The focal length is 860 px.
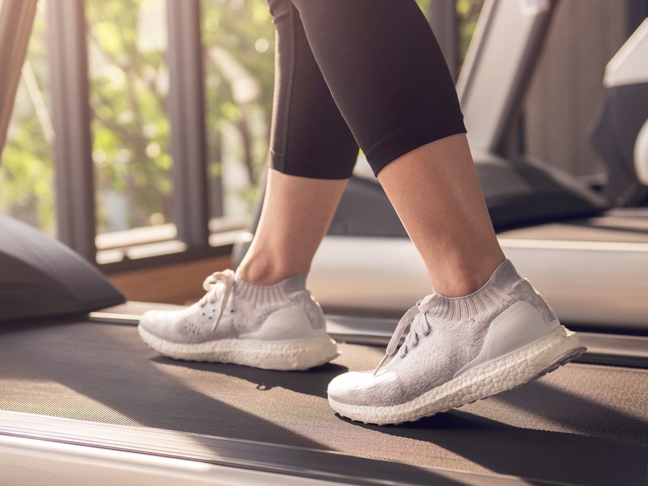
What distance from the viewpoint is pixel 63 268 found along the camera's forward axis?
1.58 meters

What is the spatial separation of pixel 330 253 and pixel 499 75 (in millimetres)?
1022

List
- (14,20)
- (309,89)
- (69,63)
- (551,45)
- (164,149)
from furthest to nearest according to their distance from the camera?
(551,45), (164,149), (69,63), (14,20), (309,89)

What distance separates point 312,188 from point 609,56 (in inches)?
197

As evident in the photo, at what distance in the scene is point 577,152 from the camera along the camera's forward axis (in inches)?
220

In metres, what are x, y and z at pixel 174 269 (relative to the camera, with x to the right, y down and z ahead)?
(-0.52, 0.09, 3.01)

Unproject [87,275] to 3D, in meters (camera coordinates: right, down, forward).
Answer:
(-0.44, 0.06, 1.61)

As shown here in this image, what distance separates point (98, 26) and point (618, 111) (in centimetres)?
194

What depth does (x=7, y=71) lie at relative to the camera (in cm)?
164

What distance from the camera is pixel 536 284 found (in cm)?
177

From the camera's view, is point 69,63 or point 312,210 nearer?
point 312,210

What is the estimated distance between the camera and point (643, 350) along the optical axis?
3.98 ft

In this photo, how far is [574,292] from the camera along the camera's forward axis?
1.74 meters

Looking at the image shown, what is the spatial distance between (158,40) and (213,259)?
32.1 inches

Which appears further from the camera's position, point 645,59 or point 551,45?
point 551,45

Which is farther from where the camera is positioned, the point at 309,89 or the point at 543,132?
the point at 543,132

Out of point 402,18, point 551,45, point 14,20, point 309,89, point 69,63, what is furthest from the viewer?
point 551,45

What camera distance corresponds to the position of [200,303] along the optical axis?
1152 millimetres

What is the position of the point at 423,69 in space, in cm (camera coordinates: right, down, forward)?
(9, -16, 79)

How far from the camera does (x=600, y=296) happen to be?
1719 mm

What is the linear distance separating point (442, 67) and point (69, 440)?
19.9 inches

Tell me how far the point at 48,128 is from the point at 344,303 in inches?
48.4

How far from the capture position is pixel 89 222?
8.61 feet
